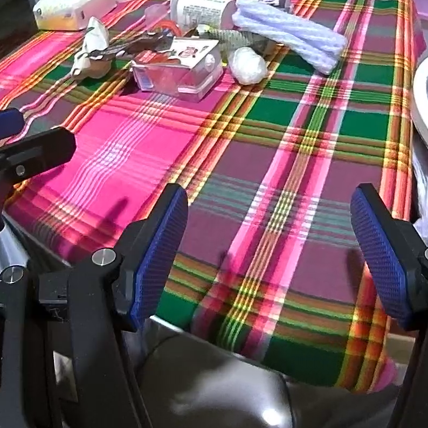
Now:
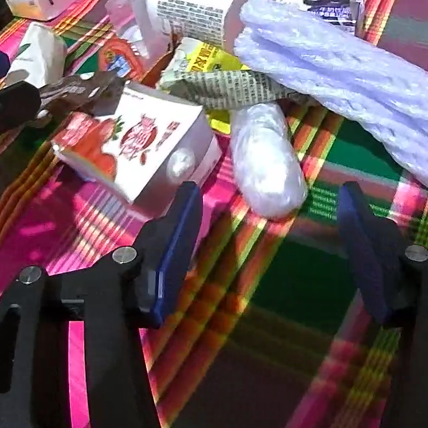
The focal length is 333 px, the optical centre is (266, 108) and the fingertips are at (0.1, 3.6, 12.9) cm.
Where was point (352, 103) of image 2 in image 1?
[285, 36]
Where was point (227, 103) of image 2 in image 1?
[226, 46]
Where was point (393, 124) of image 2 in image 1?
[304, 45]
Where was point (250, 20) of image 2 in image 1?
[239, 5]
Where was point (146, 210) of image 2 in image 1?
[192, 82]
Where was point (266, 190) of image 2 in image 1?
[249, 71]
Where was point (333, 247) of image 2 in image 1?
[282, 97]
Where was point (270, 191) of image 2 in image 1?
[250, 71]
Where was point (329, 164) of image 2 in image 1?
[277, 72]
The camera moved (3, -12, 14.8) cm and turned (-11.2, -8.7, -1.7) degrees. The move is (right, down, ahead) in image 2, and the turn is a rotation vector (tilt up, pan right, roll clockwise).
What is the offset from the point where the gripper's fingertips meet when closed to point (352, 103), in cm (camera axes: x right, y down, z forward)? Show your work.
Match in image 1: (285, 36)
Lens distortion: small
Without the rotation = (285, 36) rotated by (11.2, 8.7, 1.7) degrees = (343, -37)
Parallax in y = -37 - 103 = -140 px
Pixels from centre = -37 - 108 = -145 px
Depth = (focal length * move down - pixels from centre * move ahead) / parallax = (333 * (-12) - (-145) * 14.8) / (-140) = (-3996 - (-2146)) / (-140) = -1850 / (-140) = 13.2 cm
Right of the camera = (x - centre x) * depth / focal length = (352 - 266) * 13.2 / 333 = 3.4 cm
Down from the camera = (y - centre y) * depth / focal length = (103 - 108) * 13.2 / 333 = -0.2 cm
Offset = (right, down, depth) - fingertips = (3.4, -0.2, 13.2) - (0.1, 3.6, 12.9) = (3.3, -3.8, 0.3) cm
If I closed now, would that point be between the fingertips? no
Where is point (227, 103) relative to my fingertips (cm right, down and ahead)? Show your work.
Match in image 1: (226, 46)
Lens distortion: small
Without the rotation = (226, 46) rotated by (11.2, 8.7, 1.7) degrees = (279, -25)
Parallax in y = -25 - 103 = -128 px
Pixels from centre = -25 - 108 = -133 px
Depth = (focal length * move down - pixels from centre * move ahead) / parallax = (333 * (-12) - (-133) * 14.8) / (-128) = (-3996 - (-1968.4)) / (-128) = -2027.6 / (-128) = 15.8 cm
Right of the camera = (x - centre x) * depth / focal length = (227 - 266) * 15.8 / 333 = -1.9 cm
Down from the camera = (y - centre y) * depth / focal length = (103 - 108) * 15.8 / 333 = -0.2 cm
Offset = (right, down, depth) - fingertips = (-1.9, -0.2, 15.8) - (0.1, 3.6, 12.9) = (-2.0, -3.8, 2.9) cm
If I closed now, would that point be between the fingertips? no
